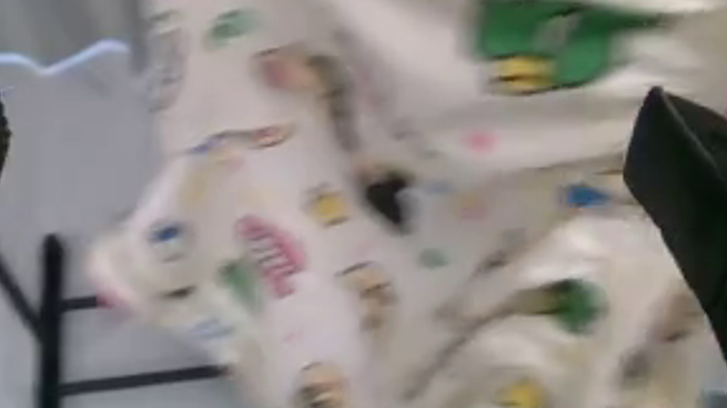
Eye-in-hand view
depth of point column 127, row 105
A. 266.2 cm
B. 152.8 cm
B
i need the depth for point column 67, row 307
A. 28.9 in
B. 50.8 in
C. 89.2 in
B
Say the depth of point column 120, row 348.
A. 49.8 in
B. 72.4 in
A
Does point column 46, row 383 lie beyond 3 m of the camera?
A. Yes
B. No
B
